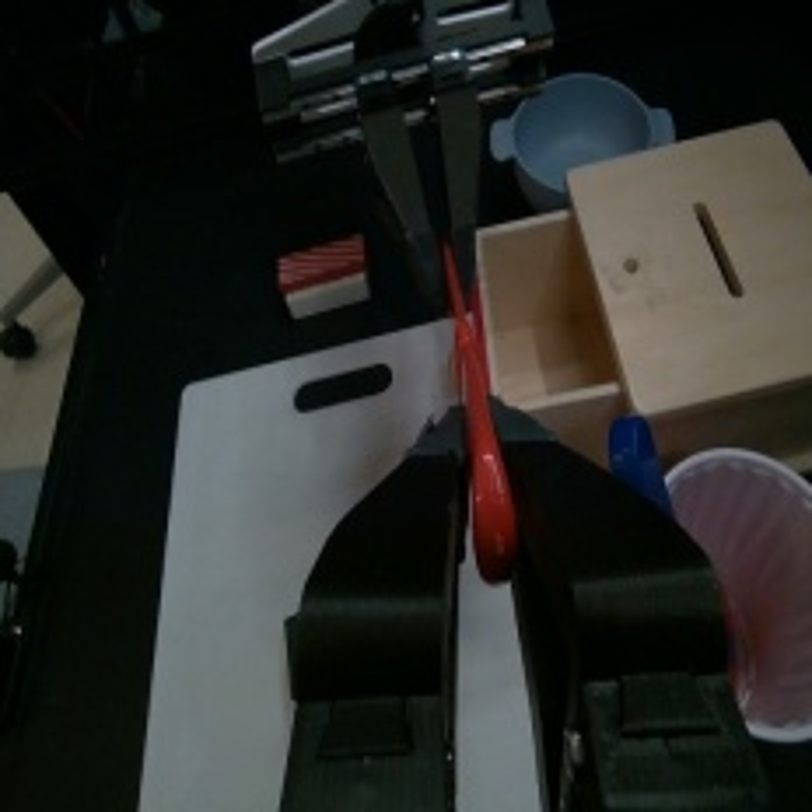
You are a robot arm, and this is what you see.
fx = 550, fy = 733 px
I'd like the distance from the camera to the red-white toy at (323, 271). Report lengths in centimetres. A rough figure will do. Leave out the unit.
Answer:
48
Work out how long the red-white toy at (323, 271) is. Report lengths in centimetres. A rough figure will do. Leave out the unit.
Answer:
8
